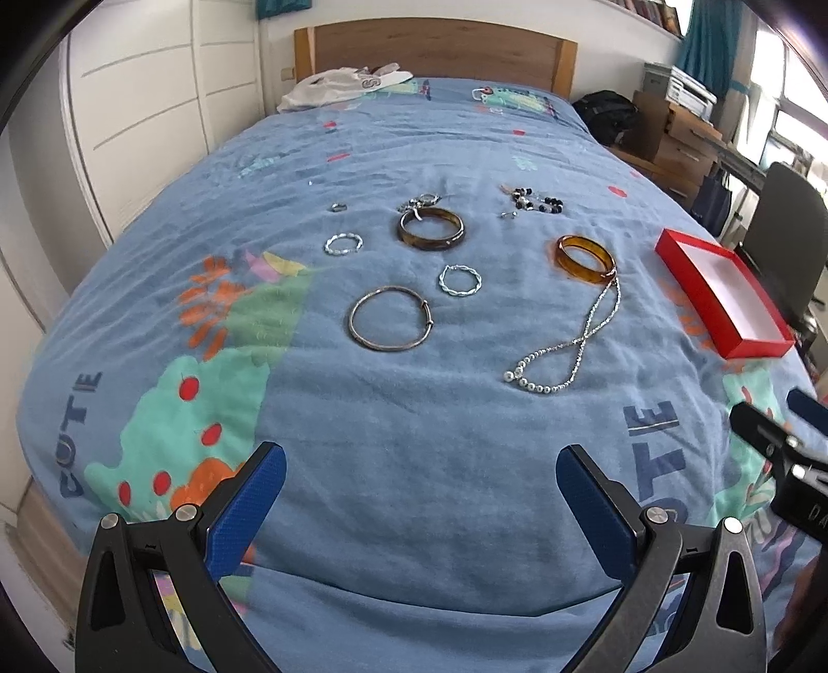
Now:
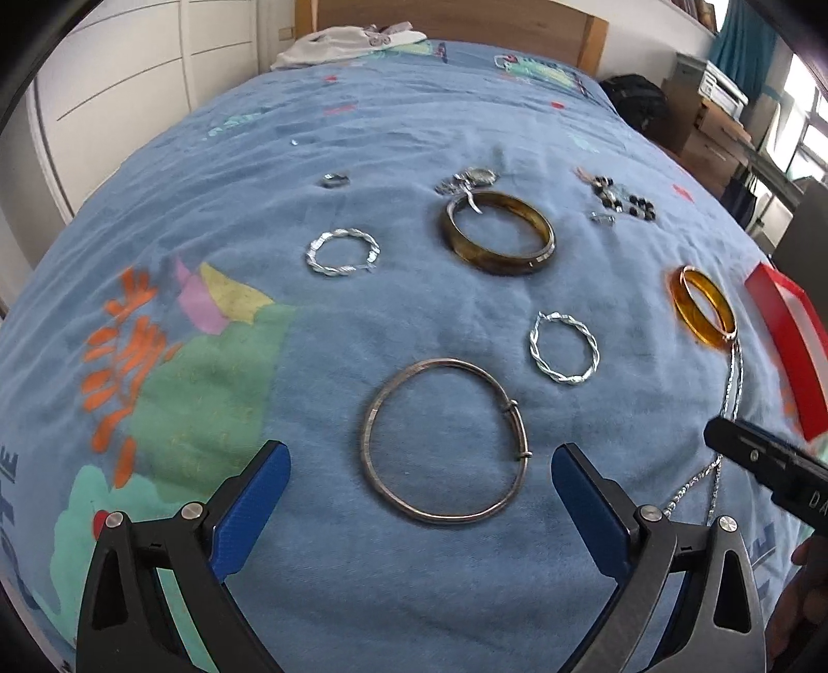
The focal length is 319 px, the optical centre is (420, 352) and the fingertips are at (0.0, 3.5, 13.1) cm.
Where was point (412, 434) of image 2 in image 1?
[373, 315]
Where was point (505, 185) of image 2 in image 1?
[443, 202]
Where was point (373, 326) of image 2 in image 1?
[357, 272]
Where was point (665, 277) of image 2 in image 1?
[548, 243]
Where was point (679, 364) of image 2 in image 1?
[543, 286]
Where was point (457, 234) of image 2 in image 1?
[403, 231]
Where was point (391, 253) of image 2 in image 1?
[369, 243]
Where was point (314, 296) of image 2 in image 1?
[328, 263]
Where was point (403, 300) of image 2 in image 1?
[372, 262]
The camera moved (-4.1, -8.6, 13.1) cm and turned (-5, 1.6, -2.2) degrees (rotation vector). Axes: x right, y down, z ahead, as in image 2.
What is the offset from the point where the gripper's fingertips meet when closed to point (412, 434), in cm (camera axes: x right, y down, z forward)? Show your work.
Match in image 1: (373, 315)
Lens distortion: small
Corrected for the turn = (373, 315) rotated by (5, -1.6, 2.2) degrees = (365, 284)
Disparity in y = 284 - 434 = -150 px
Pixels from centre = 284 - 352 = -68 px
Depth = (focal length × move down - pixels from centre × move ahead) / disparity = (319 × (-8.6) - (-68) × 13.1) / (-150) = (-2743.4 - (-890.8)) / (-150) = -1852.6 / (-150) = 12.4 cm
Right of the camera = (x - centre x) × depth / focal length = (412 - 420) × 12.4 / 319 = -0.3 cm
Down from the camera = (y - centre y) × depth / focal length = (434 - 352) × 12.4 / 319 = 3.2 cm
From the fingertips = (right, down, depth) - fingertips = (-0.3, 3.2, 12.4) - (0.0, 3.5, 13.1) = (-0.3, -0.3, -0.7) cm
Between the fingers? yes
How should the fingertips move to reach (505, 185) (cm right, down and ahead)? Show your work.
Match in image 1: (443, 202)
Lens distortion: too large to triangulate
Depth ≈ 21.7 cm
Right of the camera ≈ 6.7 cm
Down from the camera ≈ -13.0 cm
From the fingertips = (right, down, depth) - fingertips = (6.7, -13.0, 21.7) - (0.0, 3.5, 13.1) = (6.7, -16.5, 8.6) cm
Between the fingers? no
